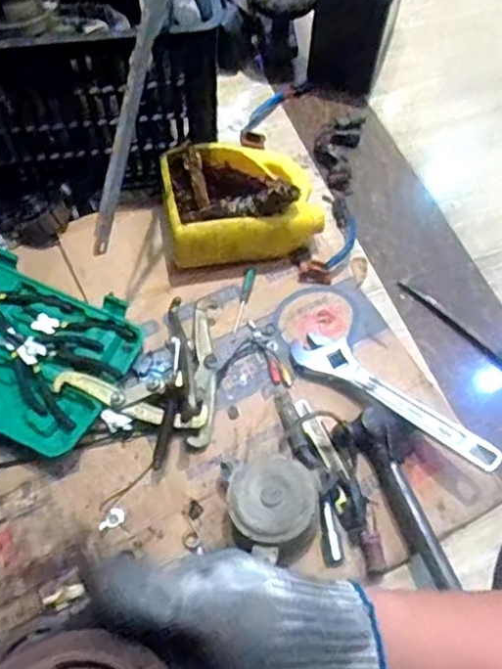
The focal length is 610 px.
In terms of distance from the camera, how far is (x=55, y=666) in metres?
0.275

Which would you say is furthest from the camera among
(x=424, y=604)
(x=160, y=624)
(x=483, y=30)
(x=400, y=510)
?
(x=483, y=30)

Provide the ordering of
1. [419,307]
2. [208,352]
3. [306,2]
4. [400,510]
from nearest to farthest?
[400,510] → [208,352] → [419,307] → [306,2]

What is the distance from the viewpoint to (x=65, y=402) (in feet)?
2.558

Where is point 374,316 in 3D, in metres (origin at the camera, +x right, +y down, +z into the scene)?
(0.178, -0.026, 0.886)

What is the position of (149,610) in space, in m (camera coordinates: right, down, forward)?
(-0.043, 0.117, 0.266)

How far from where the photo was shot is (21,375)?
0.782 metres

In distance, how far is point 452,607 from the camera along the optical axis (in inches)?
11.46

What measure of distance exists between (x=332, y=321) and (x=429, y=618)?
1.994 ft

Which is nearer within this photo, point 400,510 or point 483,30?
point 400,510

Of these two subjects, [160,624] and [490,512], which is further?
[490,512]

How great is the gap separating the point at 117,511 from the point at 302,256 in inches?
17.02

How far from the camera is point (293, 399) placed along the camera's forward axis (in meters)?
0.811

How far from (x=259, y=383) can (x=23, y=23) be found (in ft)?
1.938

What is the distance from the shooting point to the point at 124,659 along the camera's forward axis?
27.2 cm

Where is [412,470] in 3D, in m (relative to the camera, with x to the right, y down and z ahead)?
(0.201, 0.170, 0.774)

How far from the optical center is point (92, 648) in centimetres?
27.8

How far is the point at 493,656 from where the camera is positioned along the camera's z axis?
277mm

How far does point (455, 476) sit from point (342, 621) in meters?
0.551

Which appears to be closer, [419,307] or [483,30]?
[419,307]

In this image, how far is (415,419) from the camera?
75.4 cm

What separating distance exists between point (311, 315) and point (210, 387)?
0.186m

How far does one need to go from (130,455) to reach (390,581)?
34.9cm
